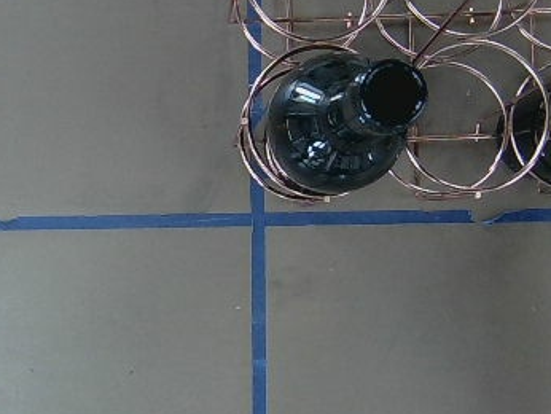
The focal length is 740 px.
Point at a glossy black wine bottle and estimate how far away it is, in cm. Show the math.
Pixel: (351, 152)
Endpoints: (280, 86), (399, 151)
Size in pixels = √((399 - 280)² + (151 - 86)²) = 136 px
Actual size ≈ 6.9 cm
Depth = focal length · actual size / size in pixels = 740 · 6.9 / 136 = 37.5 cm
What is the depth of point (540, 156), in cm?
45.3
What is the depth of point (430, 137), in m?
0.528
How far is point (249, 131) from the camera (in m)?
0.430
